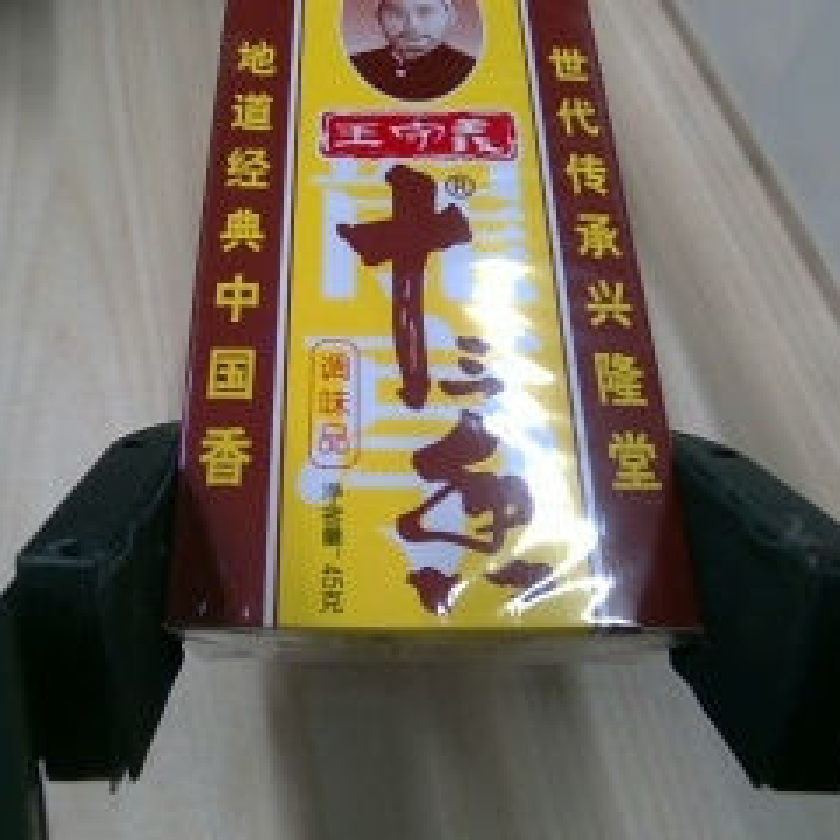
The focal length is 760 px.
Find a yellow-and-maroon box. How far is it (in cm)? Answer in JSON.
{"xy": [428, 498], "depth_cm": 7.9}
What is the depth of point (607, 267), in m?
0.09
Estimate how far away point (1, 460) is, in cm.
14.1
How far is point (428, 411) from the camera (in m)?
0.08
